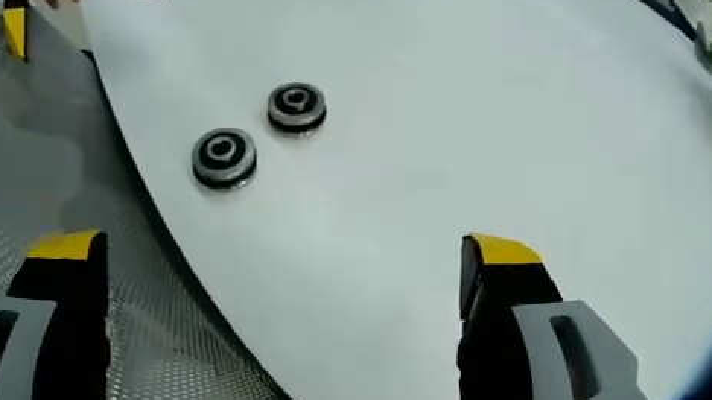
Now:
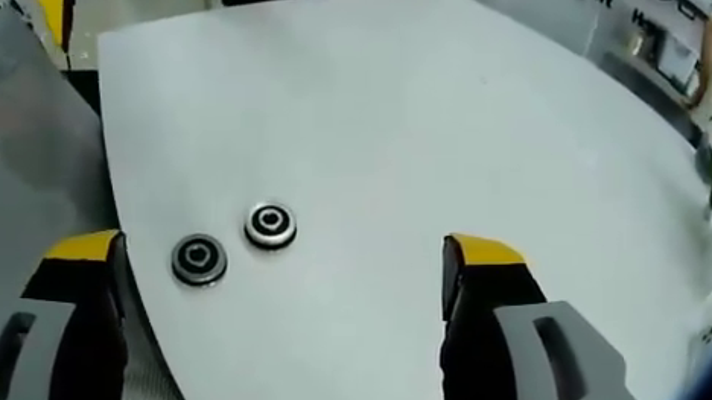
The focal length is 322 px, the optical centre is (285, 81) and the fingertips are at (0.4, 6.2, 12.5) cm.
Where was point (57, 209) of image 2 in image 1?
[54, 148]
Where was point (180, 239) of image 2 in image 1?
[199, 139]
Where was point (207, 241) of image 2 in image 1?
[230, 133]
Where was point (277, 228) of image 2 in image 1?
[305, 107]
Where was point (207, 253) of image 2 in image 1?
[232, 145]
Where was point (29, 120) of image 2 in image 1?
[15, 70]
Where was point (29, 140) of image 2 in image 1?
[17, 88]
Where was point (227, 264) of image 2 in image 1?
[256, 155]
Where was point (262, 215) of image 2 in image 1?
[286, 95]
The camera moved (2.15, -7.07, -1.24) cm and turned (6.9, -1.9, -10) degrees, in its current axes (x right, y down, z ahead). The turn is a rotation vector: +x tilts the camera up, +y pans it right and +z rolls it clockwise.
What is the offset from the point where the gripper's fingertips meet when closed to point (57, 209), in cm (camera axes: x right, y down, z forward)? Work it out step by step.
Match in image 1: (54, 148)
Lens distortion: too large to triangulate
Depth by eye ≈ 21.1 cm
Right of the camera ≈ -19.8 cm
Down from the camera ≈ 11.1 cm
Offset = (right, down, depth) − fingertips = (-19.8, 11.1, 21.1) − (0.4, 6.2, 12.5) = (-20.2, 4.9, 8.6) cm
If I closed now, would that point be between the fingertips? no
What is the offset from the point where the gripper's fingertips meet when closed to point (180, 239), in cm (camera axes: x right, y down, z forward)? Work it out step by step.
Match in image 1: (199, 139)
Lens distortion: too large to triangulate
Depth by eye ≈ 24.0 cm
Right of the camera ≈ -9.0 cm
Down from the camera ≈ 13.5 cm
Offset = (right, down, depth) − fingertips = (-9.0, 13.5, 24.0) − (0.4, 6.2, 12.5) = (-9.4, 7.3, 11.5) cm
If I closed now, would that point be between the fingertips? no
